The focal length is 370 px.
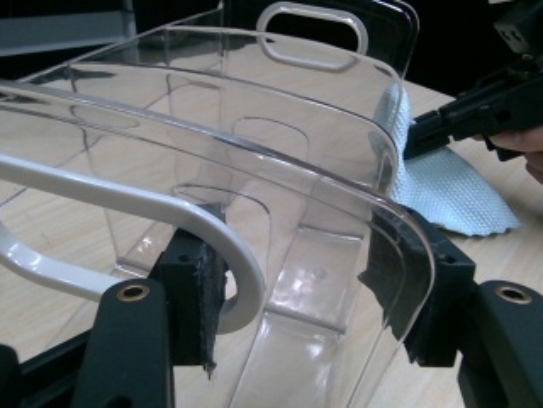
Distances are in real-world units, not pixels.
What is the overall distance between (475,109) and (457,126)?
0.02 m

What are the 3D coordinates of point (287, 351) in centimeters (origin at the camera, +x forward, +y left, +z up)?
(19.9, -0.9, -7.9)

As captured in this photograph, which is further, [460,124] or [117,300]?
[460,124]

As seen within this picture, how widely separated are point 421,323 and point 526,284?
9.09 inches

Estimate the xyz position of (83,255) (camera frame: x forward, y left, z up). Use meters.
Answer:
(0.236, 0.122, -0.034)

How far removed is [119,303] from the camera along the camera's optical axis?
0.213 ft

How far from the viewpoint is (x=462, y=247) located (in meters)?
0.28

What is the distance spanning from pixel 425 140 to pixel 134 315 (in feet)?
0.89

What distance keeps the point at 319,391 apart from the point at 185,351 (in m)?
0.13

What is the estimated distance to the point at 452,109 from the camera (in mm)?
278

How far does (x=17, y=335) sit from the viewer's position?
0.19m

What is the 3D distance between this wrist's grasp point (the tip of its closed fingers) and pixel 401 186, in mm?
203

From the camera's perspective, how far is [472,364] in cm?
7.1

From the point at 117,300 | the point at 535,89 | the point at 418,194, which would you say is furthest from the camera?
the point at 418,194

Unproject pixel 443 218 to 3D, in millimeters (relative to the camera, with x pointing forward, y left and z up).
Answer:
(289, -134, -11)

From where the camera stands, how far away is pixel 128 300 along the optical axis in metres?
0.07

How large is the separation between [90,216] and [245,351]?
0.504ft

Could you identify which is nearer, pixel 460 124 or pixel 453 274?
pixel 453 274

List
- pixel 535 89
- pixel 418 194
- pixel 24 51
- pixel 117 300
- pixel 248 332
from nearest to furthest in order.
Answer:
pixel 117 300
pixel 248 332
pixel 535 89
pixel 418 194
pixel 24 51

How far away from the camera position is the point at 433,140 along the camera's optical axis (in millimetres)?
282

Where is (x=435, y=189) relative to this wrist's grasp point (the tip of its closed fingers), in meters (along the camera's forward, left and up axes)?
(0.181, -0.123, 0.019)

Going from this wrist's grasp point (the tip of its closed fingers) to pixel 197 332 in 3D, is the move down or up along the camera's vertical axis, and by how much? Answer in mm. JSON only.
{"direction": "down", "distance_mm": 19}

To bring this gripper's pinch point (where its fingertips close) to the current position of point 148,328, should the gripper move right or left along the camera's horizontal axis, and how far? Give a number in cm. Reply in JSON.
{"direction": "left", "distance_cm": 2.8}

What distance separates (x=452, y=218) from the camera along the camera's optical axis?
0.946 ft

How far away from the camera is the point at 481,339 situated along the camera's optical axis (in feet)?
0.22

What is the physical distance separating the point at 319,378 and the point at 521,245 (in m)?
0.20
